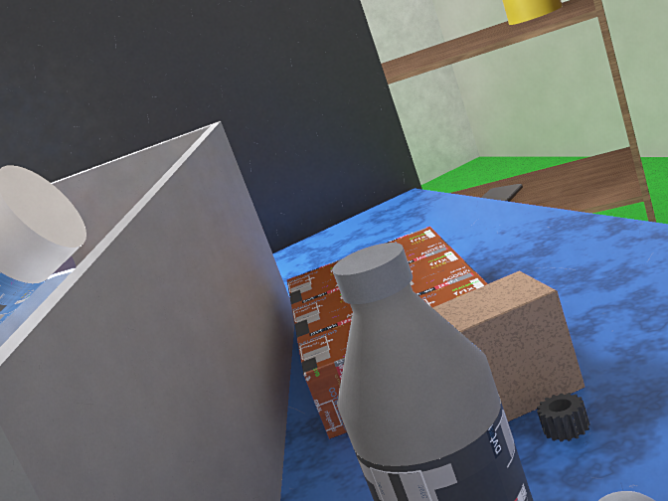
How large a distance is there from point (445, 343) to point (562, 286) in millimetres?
408

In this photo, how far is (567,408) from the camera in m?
0.504

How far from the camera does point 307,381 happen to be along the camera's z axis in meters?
0.574

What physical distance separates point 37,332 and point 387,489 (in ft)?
0.497

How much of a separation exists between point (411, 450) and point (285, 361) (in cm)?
41.4

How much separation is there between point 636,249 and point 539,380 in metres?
0.249

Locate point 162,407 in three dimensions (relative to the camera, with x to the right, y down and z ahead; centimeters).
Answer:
(-8.1, 7.4, 37.7)

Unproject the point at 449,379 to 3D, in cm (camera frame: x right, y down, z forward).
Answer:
(4.5, 5.0, 31.3)

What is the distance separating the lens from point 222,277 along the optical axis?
58.6 cm

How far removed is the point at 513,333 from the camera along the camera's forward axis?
51.7 cm

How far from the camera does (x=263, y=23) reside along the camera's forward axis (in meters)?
1.076

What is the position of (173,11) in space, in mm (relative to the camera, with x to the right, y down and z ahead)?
(-207, -309, 1029)

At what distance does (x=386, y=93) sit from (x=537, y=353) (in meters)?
0.702

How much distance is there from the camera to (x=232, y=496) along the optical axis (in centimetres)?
43.6

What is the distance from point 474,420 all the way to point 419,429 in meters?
0.023

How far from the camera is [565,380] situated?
1.748ft

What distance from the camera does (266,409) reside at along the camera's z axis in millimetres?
585

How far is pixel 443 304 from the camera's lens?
1.829ft

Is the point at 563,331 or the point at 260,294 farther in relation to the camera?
the point at 260,294
